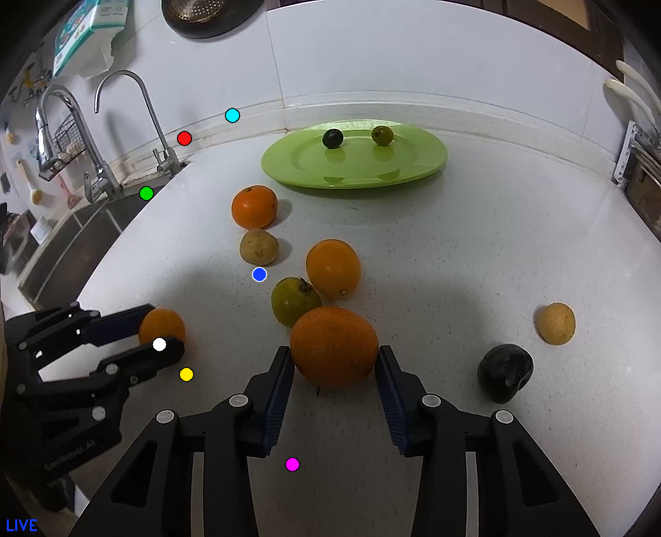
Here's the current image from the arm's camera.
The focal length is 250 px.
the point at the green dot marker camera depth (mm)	383
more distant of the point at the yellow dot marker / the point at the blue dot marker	point at the blue dot marker
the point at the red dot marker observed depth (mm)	415
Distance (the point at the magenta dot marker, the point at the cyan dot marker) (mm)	529
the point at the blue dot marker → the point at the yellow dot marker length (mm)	87
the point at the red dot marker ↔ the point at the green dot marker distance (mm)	146
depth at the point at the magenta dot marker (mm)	99
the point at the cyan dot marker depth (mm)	383
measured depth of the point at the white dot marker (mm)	110
